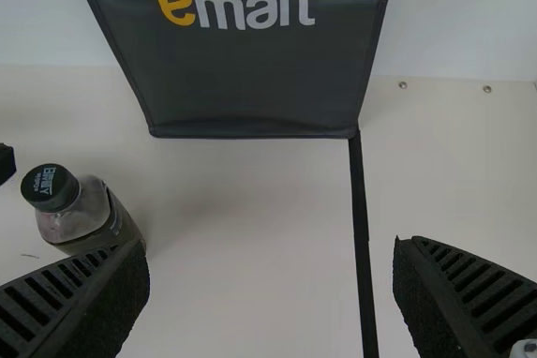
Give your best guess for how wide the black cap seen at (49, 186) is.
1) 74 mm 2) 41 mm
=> 2
